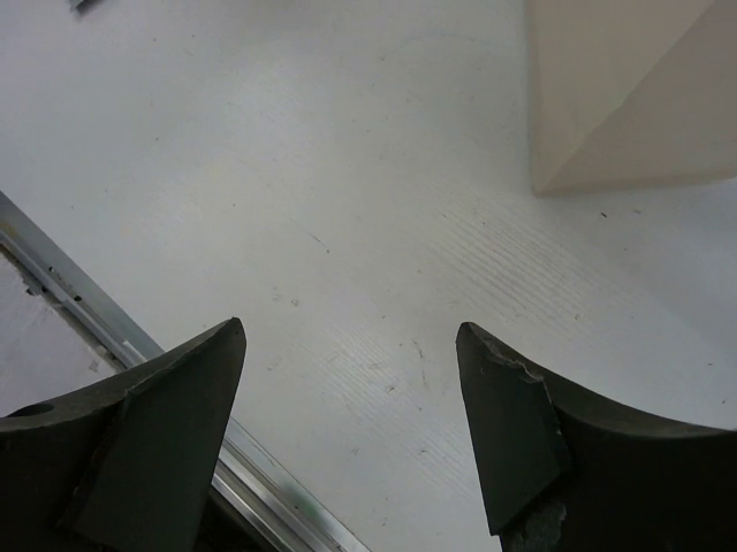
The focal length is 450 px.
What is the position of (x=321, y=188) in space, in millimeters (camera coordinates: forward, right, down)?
(355, -37, -75)

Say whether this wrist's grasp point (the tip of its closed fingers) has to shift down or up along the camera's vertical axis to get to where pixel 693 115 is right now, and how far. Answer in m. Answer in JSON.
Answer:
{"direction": "up", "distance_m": 0.086}

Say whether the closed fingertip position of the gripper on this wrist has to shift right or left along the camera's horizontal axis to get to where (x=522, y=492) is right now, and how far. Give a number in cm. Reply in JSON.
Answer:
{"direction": "right", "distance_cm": 3.7}

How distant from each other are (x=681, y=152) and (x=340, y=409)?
0.27 m

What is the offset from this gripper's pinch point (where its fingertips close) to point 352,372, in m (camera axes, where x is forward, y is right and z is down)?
(0.196, -0.006, 0.052)

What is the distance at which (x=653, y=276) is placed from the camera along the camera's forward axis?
306 mm

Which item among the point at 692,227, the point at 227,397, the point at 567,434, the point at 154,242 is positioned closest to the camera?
the point at 567,434

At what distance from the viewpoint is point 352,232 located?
1.145 feet

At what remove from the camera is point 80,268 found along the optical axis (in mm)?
399

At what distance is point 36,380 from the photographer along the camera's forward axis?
40.1 centimetres

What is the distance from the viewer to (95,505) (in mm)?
70

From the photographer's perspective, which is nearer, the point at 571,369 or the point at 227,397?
the point at 227,397

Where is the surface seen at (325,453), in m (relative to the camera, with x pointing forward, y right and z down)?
(0.348, -0.034, 0.132)

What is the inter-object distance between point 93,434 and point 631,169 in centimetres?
29.4

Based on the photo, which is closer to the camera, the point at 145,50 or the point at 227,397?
the point at 227,397

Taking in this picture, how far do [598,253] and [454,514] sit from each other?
214 mm

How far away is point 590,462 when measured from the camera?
63 millimetres

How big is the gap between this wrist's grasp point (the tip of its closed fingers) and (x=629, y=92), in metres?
0.14

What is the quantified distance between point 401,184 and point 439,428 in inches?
7.26

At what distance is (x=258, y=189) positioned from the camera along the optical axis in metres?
0.37

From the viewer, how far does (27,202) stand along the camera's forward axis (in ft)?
1.35

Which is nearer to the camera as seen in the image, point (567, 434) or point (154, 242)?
point (567, 434)

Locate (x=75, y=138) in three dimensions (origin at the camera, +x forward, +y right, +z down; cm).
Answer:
(40.4, -26.6, -13.1)

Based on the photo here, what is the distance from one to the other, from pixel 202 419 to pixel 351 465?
0.25 metres

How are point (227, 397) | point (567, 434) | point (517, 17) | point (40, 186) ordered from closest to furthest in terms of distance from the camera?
point (567, 434), point (227, 397), point (517, 17), point (40, 186)

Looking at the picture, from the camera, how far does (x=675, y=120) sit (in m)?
0.19

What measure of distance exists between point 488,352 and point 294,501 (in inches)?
11.67
